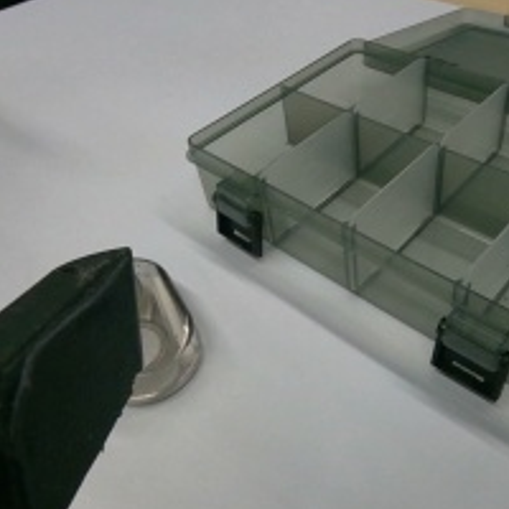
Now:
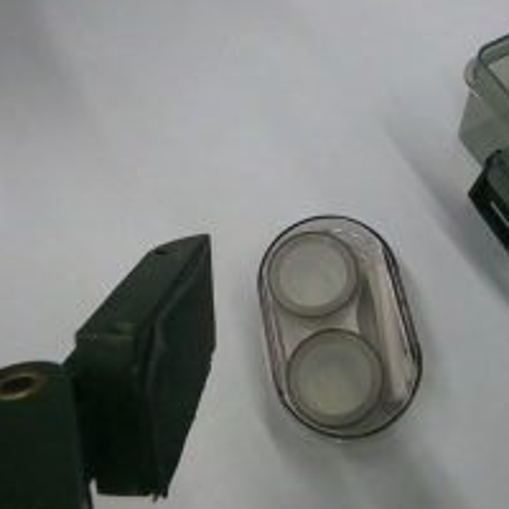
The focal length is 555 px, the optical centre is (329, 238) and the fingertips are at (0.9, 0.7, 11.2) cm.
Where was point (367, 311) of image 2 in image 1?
[153, 306]
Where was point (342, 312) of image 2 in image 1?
[143, 309]
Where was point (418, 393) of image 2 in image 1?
[205, 354]
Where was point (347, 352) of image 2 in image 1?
[142, 333]
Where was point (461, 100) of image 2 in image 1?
[198, 179]
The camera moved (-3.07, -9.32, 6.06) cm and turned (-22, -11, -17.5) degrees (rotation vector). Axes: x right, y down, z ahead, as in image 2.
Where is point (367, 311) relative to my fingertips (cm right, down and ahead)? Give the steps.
Match in image 1: (153, 306)
Lens distortion: small
Corrected for the turn = (153, 306) rotated by (22, 11, 17.5) degrees = (280, 53)
Disparity in y = 53 − 311 = -258 px
Pixels from centre = 53 − 238 = -185 px
Depth = (focal length × move down − pixels from centre × move ahead) ÷ disparity = (555 × (-9.32) − (-185) × 6.06) ÷ (-258) = (-5172.6 − (-1121.1)) ÷ (-258) = -4051.5 ÷ (-258) = 15.7 cm
Right of the camera = (x − centre x) × depth ÷ focal length = (367 − 329) × 15.7 ÷ 555 = 1.1 cm
Down from the camera = (y − centre y) × depth ÷ focal length = (311 − 238) × 15.7 ÷ 555 = 2.1 cm
From the fingertips = (right, down, depth) − fingertips = (1.1, 2.1, 15.7) − (0.9, 0.7, 11.2) = (0.2, 1.4, 4.5) cm
Would closing now pinch that exact spot? no
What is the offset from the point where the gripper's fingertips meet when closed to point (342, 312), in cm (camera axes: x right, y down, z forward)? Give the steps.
Match in image 1: (143, 309)
Lens distortion: small
Corrected for the turn = (143, 309) rotated by (22, 11, 17.5) degrees = (270, 53)
Disparity in y = 53 − 312 = -259 px
Pixels from centre = 53 − 238 = -185 px
Depth = (focal length × move down − pixels from centre × move ahead) ÷ disparity = (555 × (-9.32) − (-185) × 6.06) ÷ (-259) = (-5172.6 − (-1121.1)) ÷ (-259) = -4051.5 ÷ (-259) = 15.6 cm
Right of the camera = (x − centre x) × depth ÷ focal length = (342 − 329) × 15.6 ÷ 555 = 0.4 cm
Down from the camera = (y − centre y) × depth ÷ focal length = (312 − 238) × 15.6 ÷ 555 = 2.1 cm
From the fingertips = (right, down, depth) − fingertips = (0.4, 2.1, 15.6) − (0.9, 0.7, 11.2) = (-0.5, 1.4, 4.4) cm
Would closing now pinch that exact spot? no
